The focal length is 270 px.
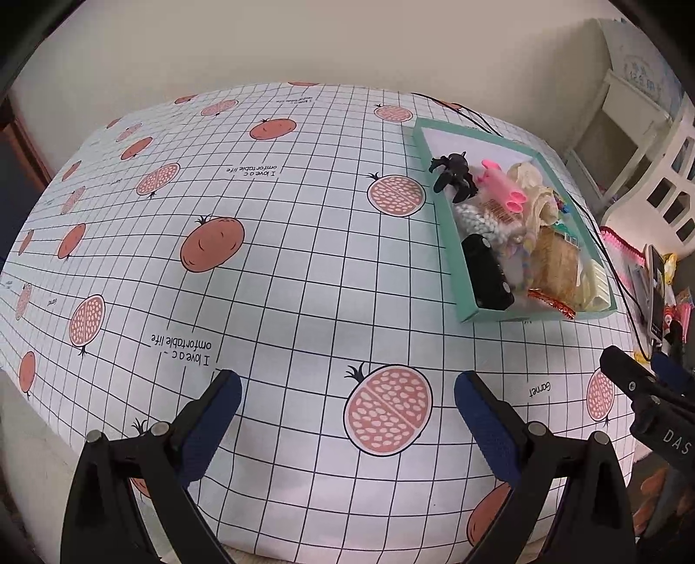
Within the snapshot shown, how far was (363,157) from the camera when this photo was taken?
0.973ft

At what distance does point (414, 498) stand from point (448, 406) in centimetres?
7.6

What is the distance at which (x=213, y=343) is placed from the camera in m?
0.191

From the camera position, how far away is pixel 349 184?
0.892 feet

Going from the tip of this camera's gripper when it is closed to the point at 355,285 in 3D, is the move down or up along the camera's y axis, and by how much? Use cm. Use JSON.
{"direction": "up", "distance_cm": 4.6}

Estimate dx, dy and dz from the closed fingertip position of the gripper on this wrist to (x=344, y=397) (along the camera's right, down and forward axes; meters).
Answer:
(-0.001, 0.036, 0.051)

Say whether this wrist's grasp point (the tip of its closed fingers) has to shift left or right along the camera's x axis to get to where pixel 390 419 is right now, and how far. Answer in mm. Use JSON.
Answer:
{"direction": "right", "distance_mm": 32}

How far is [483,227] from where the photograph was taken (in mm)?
218

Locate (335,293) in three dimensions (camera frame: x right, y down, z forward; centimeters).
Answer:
(-0.8, -0.4, 21.6)

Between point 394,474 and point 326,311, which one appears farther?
point 326,311

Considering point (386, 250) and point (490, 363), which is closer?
point (490, 363)

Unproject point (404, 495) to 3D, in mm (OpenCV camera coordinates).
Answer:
(42, 142, 151)

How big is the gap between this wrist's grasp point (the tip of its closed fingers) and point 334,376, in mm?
62

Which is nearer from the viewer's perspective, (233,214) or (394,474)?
(394,474)

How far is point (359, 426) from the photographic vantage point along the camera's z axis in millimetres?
173

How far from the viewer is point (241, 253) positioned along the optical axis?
0.228 metres

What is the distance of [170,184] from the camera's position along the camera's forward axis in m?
0.271

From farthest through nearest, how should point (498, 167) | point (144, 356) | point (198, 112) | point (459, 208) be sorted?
1. point (198, 112)
2. point (498, 167)
3. point (459, 208)
4. point (144, 356)

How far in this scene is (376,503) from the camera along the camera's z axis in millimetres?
148

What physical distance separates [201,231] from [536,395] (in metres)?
0.358

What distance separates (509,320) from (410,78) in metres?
0.528

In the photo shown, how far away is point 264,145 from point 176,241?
17.5 centimetres

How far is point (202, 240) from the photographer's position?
233mm

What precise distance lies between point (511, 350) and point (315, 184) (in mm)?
256

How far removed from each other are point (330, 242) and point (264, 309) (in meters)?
0.084

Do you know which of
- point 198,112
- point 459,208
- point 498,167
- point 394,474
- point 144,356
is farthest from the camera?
point 198,112

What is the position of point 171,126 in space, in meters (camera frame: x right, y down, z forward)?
(-0.334, -0.329, 0.347)
